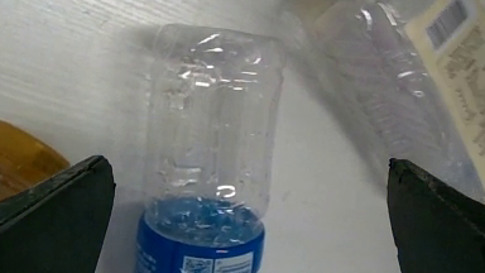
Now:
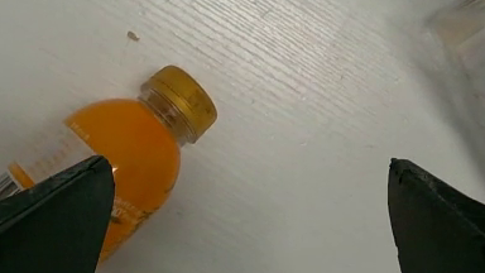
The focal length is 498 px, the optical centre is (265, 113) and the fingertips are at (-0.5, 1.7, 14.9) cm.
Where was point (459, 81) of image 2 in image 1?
[321, 58]
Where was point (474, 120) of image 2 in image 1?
[339, 94]
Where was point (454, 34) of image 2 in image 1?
[309, 9]
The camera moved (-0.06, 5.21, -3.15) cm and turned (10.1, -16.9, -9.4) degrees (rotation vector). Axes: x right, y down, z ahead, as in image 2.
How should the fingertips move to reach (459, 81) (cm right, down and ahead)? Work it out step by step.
Match in image 1: (321, 58)
Lens distortion: small
With the camera's turn undone = (321, 58) rotated by (-10.1, 16.9, 9.4) degrees = (481, 169)
Parallax in y = 169 - 81 = 88 px
Pixels from centre = 169 - 113 = 56 px
Depth = (focal length · move down - pixels from centre · move ahead) / parallax = (498 · 5.21 - 56 · (-3.15)) / 88 = (2594.58 - (-176.4)) / 88 = 2770.98 / 88 = 31.5 cm
Right of the camera = (x - centre x) · depth / focal length = (459 - 265) · 31.5 / 498 = 12.3 cm
Down from the camera = (y - centre y) · depth / focal length = (81 - 113) · 31.5 / 498 = -2.0 cm
From the fingertips = (right, down, depth) - fingertips = (12.3, -2.0, 31.5) - (-0.5, 1.7, 14.9) = (12.8, -3.7, 16.6) cm
Between the fingers? no
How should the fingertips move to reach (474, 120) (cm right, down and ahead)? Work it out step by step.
Match in image 1: (339, 94)
Lens distortion: small
With the camera's turn undone = (339, 94) rotated by (-10.1, 16.9, 9.4) degrees = (497, 212)
Parallax in y = 212 - 120 = 92 px
Pixels from centre = 212 - 113 = 99 px
Depth = (focal length · move down - pixels from centre · move ahead) / parallax = (498 · 5.21 - 99 · (-3.15)) / 92 = (2594.58 - (-311.85)) / 92 = 2906.43 / 92 = 31.6 cm
Right of the camera = (x - centre x) · depth / focal length = (474 - 265) · 31.6 / 498 = 13.3 cm
Down from the camera = (y - centre y) · depth / focal length = (120 - 113) · 31.6 / 498 = 0.4 cm
From the fingertips = (right, down, depth) - fingertips = (13.3, 0.4, 31.6) - (-0.5, 1.7, 14.9) = (13.8, -1.3, 16.7) cm
Between the fingers? no
